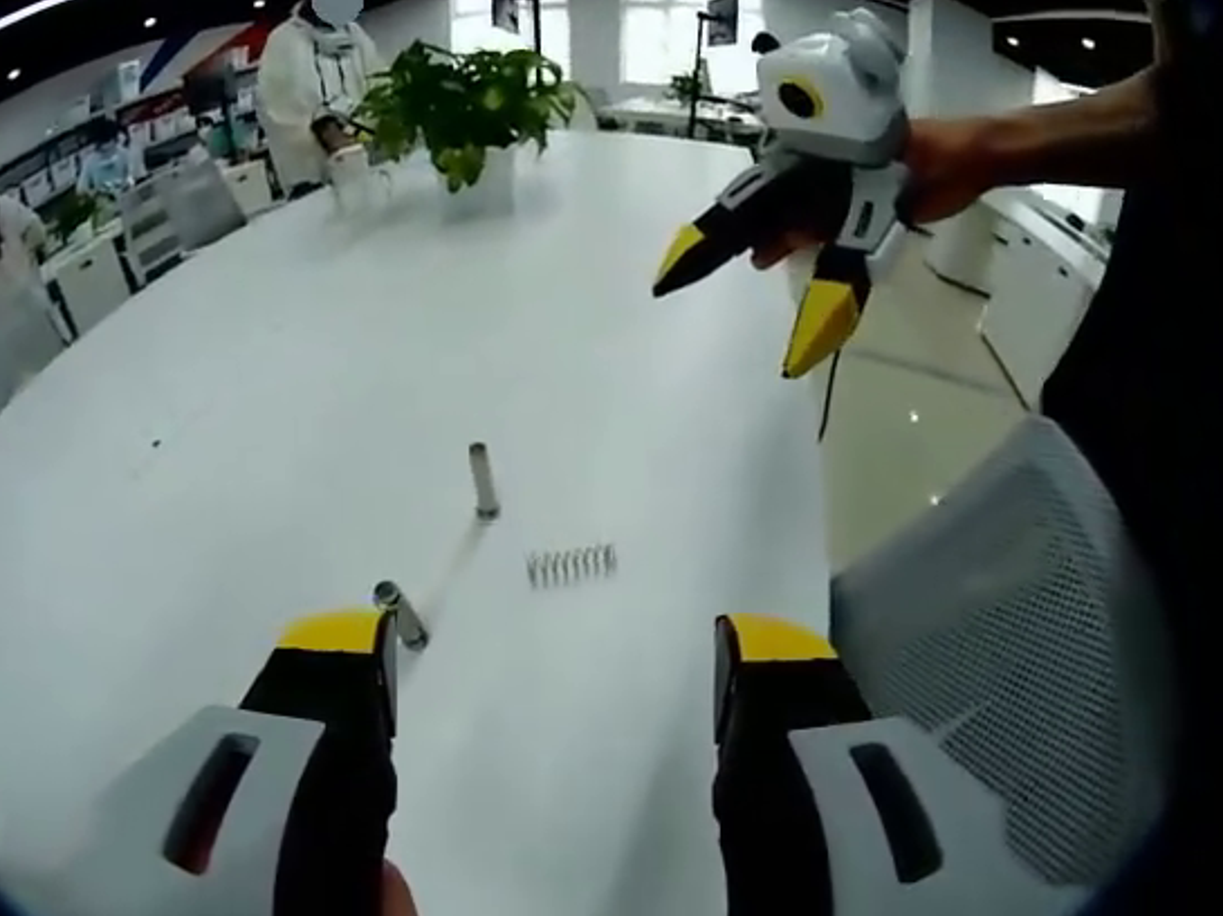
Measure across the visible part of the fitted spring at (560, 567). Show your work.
Real size ≈ 5.3 cm
Edge pixels: (528, 571), (615, 561)
Apparent size = sqrt((615 - 528)^2 + (571 - 561)^2) = 88 px
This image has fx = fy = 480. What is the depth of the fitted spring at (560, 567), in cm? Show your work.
Distance = focal length * real size / apparent size = 480 * 5.3 / 88 = 28.9 cm
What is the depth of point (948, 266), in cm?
248.5
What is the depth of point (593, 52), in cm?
430.3
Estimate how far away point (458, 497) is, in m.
0.315
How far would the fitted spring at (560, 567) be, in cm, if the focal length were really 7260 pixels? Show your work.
Distance = focal length * real size / apparent size = 7260 * 5.3 / 88 = 437.2 cm
